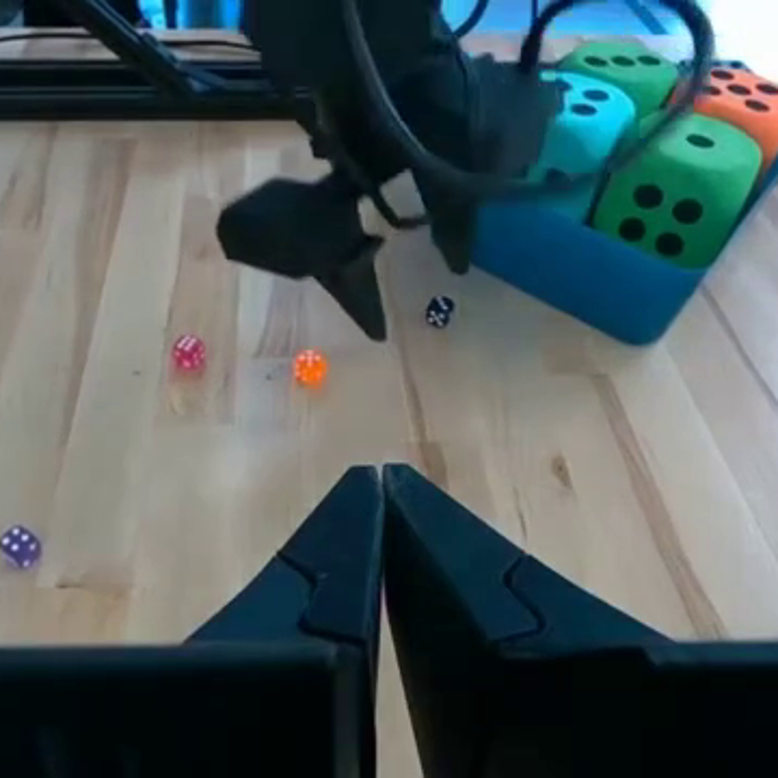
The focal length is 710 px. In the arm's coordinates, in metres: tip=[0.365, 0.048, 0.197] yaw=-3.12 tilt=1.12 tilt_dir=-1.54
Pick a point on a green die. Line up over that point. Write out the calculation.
Green die: at (673, 197)
Going straight down, the gripper lands: below the image
Gap right in the image ~ 0.198 m
Gap up in the image ~ 0.320 m
Image right, in the arm's axes = (cos(yaw), sin(yaw)) = (cos(-3.12), sin(-3.12)) = (-1.000, -0.022)
Image up, in the arm's axes = (-sin(yaw), cos(yaw)) = (0.022, -1.000)
Move = gap right * image right + gap up * image up = 0.198 * (-1.000, -0.022) + 0.320 * (0.022, -1.000) = (-0.191, -0.324) m
New position = tip + move = (0.365, 0.048) + (-0.191, -0.324) = (0.174, -0.276) m
Distance to move = sqrt((-0.191)**2 + (-0.324)**2) = 0.376 m
Lined up before the move (within 0.02 m)? 0.376 >= 0.02, so no
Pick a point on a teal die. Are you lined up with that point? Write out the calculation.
Teal die: at (593, 122)
Going straight down, the gripper lands: below the image
Gap right in the image ~ 0.154 m
Gap up in the image ~ 0.367 m
Image right, in the arm's axes = (cos(yaw), sin(yaw)) = (cos(-3.12), sin(-3.12)) = (-1.000, -0.022)
Image up, in the arm's axes = (-sin(yaw), cos(yaw)) = (0.022, -1.000)
Move = gap right * image right + gap up * image up = 0.154 * (-1.000, -0.022) + 0.367 * (0.022, -1.000) = (-0.146, -0.370) m
New position = tip + move = (0.365, 0.048) + (-0.146, -0.370) = (0.219, -0.322) m
Distance to move = sqrt((-0.146)**2 + (-0.370)**2) = 0.398 m
Lined up (within 0.02 m)? 0.398 >= 0.02, so no
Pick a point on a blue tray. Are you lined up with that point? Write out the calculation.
Blue tray: at (586, 273)
Going straight down, the gripper lands: below the image
Gap right in the image ~ 0.141 m
Gap up in the image ~ 0.279 m
Image right, in the arm's axes = (cos(yaw), sin(yaw)) = (cos(-3.12), sin(-3.12)) = (-1.000, -0.022)
Image up, in the arm's axes = (-sin(yaw), cos(yaw)) = (0.022, -1.000)
Move = gap right * image right + gap up * image up = 0.141 * (-1.000, -0.022) + 0.279 * (0.022, -1.000) = (-0.135, -0.282) m
New position = tip + move = (0.365, 0.048) + (-0.135, -0.282) = (0.230, -0.234) m
Distance to move = sqrt((-0.135)**2 + (-0.282)**2) = 0.313 m
Lined up (within 0.02 m)? 0.313 >= 0.02, so no
